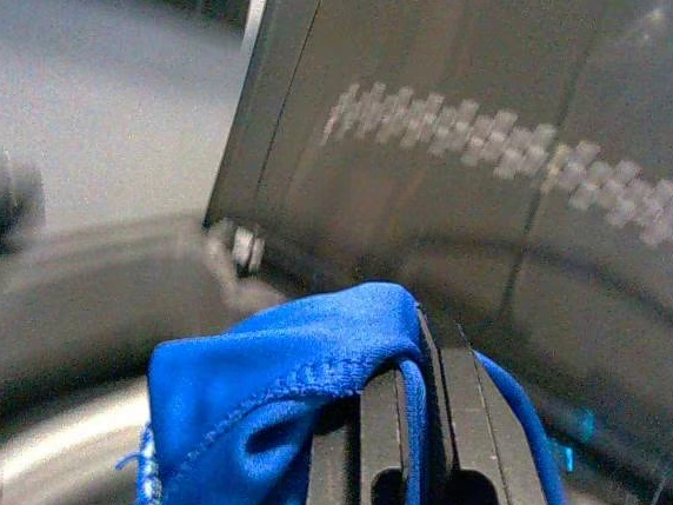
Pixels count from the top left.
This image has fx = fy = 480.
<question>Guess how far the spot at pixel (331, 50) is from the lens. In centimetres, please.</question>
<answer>Around 33.2 cm.</answer>
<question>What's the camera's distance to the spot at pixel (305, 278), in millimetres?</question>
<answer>348 mm, roughly.</answer>
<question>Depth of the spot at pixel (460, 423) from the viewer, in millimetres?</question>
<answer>That's 71 mm.</answer>
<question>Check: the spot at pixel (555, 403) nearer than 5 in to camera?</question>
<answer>no</answer>
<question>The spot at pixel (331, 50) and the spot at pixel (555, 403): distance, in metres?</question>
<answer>~0.268 m</answer>
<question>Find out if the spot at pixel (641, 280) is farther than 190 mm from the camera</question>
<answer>yes</answer>
